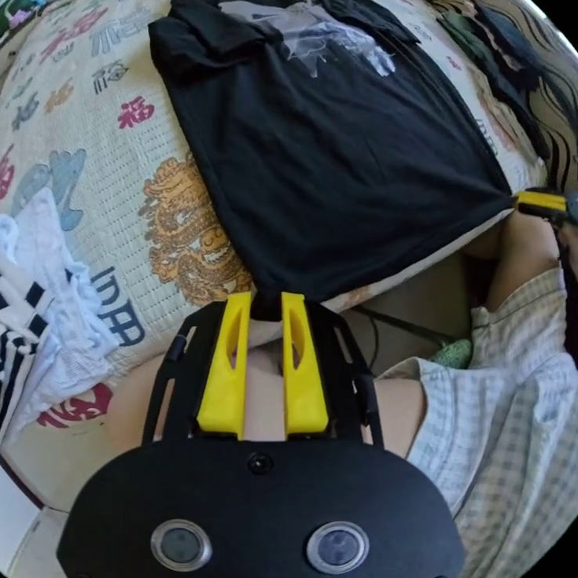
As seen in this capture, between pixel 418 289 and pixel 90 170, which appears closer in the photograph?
pixel 90 170

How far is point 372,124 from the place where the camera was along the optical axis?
0.231 m

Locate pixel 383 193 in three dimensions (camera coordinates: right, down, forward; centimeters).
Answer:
(11.5, -11.2, 23.9)

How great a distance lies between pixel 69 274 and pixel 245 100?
0.278m

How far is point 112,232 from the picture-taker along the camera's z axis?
0.187m

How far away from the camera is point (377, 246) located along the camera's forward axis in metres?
0.250

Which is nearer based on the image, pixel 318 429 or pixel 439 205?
pixel 318 429

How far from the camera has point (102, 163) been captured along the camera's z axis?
0.176 meters

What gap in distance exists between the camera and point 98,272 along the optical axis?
0.186 metres

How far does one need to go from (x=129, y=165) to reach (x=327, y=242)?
9.54 inches

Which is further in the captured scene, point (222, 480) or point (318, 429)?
point (318, 429)

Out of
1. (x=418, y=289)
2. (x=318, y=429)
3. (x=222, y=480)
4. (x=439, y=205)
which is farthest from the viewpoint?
(x=418, y=289)

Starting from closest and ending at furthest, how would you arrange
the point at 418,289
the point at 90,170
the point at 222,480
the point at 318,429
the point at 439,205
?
the point at 222,480
the point at 318,429
the point at 90,170
the point at 439,205
the point at 418,289

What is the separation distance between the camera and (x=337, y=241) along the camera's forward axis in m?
0.235

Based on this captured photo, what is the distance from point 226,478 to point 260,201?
218mm

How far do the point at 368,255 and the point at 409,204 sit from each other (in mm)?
91

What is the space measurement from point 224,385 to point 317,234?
190mm

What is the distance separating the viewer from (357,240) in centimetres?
24.0

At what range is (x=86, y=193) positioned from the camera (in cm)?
17.4

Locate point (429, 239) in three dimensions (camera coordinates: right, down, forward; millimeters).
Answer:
(195, -67, 269)

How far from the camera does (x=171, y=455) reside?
43 mm

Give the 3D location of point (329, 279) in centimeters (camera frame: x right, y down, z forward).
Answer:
(4.4, -1.0, 24.0)

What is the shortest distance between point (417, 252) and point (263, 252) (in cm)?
20.4
